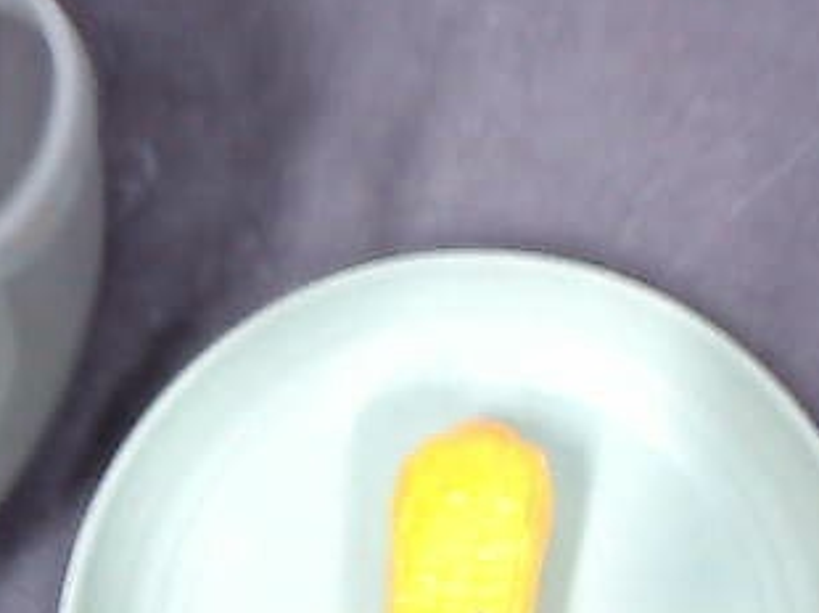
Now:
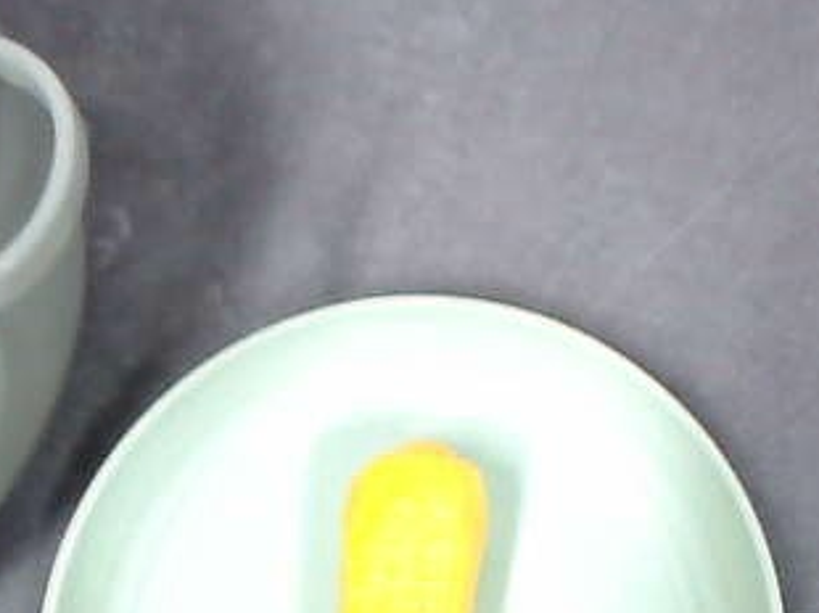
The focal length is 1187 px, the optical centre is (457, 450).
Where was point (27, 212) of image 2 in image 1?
[24, 169]
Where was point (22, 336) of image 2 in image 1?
[30, 302]
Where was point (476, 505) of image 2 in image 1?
[542, 496]
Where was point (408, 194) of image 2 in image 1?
[466, 128]
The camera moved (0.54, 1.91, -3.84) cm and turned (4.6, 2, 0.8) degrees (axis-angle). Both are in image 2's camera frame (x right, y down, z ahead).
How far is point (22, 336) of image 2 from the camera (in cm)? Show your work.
In image 1: (30, 302)
Lens distortion: small
With the camera's turn undone = (30, 302) rotated by (-4.6, -2, -0.8) degrees = (-16, 403)
Disparity in y = 403 − 336 = 67 px
Pixels from centre = 403 − 450 = -47 px
Depth = (focal length × move down − pixels from centre × move ahead) ÷ disparity = (1187 × 1.91 − (-47) × (-3.84)) ÷ 67 = (2267.17 − 180.48) ÷ 67 = 2086.69 ÷ 67 = 31.1 cm
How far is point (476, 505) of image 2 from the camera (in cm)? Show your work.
In image 1: (542, 496)
Lens distortion: small
With the camera's turn undone = (542, 496) rotated by (-4.6, -2, -0.8) degrees = (502, 591)
Disparity in y = 591 − 505 = 86 px
Pixels from centre = 591 − 450 = 141 px
Depth = (focal length × move down − pixels from centre × move ahead) ÷ disparity = (1187 × 1.91 − 141 × (-3.84)) ÷ 86 = (2267.17 − (-541.44)) ÷ 86 = 2808.61 ÷ 86 = 32.7 cm
